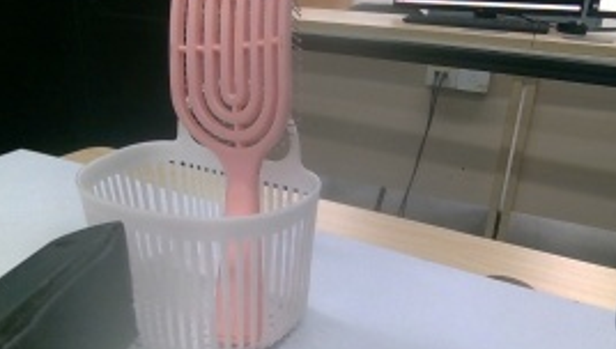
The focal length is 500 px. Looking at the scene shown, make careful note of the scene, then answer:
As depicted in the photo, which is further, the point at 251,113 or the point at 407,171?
the point at 407,171

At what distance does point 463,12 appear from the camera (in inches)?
65.96

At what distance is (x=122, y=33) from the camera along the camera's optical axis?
1.467m

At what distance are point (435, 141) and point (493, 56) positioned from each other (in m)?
0.474

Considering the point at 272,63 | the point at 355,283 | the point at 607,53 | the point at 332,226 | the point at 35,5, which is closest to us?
the point at 272,63

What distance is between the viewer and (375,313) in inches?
12.43

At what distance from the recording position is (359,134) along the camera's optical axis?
1575 mm

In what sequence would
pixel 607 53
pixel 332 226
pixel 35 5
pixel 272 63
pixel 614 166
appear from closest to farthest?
1. pixel 272 63
2. pixel 332 226
3. pixel 607 53
4. pixel 614 166
5. pixel 35 5

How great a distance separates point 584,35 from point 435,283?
1.292 meters

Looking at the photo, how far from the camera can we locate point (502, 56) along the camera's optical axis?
3.295 ft

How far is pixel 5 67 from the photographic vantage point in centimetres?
139.6

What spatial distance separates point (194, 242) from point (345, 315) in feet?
0.396

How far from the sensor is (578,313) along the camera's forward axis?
1.022ft

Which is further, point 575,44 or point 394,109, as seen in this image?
point 394,109

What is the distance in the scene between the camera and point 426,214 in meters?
1.651

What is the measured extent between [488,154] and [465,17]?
0.533 m

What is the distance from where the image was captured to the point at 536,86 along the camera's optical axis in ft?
4.294

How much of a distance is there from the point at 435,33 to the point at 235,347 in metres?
1.224

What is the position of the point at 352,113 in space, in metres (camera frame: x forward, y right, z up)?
(1.565, 0.141, 0.188)

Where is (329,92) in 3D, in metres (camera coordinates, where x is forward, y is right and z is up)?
(1.581, 0.071, 0.254)

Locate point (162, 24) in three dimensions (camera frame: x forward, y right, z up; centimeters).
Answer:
(140.2, -39.5, 40.8)

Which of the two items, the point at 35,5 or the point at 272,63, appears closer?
the point at 272,63

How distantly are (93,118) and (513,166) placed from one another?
49.92 inches
